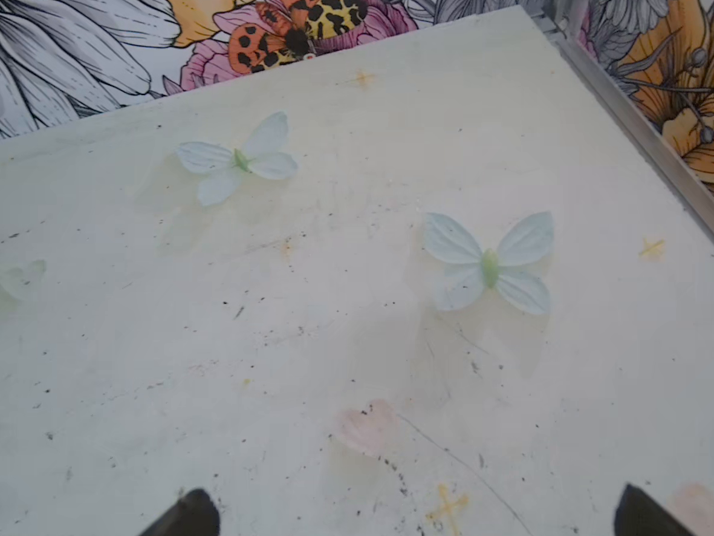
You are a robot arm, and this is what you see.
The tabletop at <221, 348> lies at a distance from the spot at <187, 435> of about 5.3 cm.
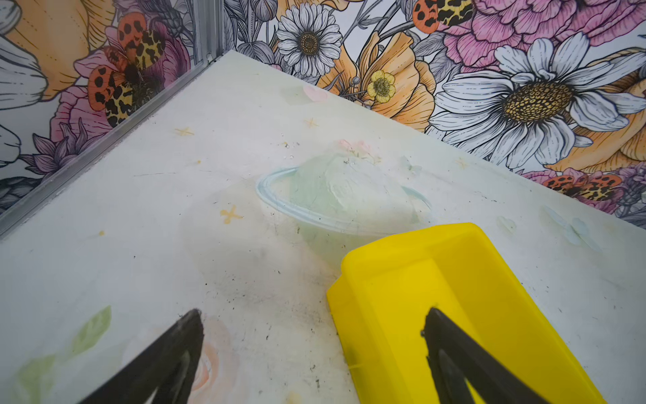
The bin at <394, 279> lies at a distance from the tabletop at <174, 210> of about 26.5 cm.
